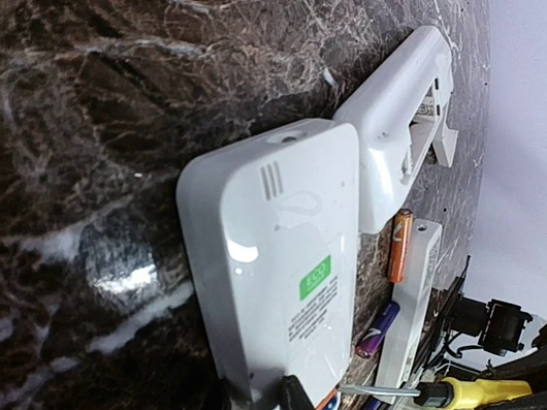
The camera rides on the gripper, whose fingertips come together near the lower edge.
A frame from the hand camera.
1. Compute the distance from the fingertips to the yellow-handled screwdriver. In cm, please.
roughly 11.6 centimeters
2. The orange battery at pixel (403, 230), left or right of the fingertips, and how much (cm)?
Roughly 8.2 centimeters right for the orange battery at pixel (403, 230).
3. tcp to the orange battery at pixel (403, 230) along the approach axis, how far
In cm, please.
9.7 centimeters or so.
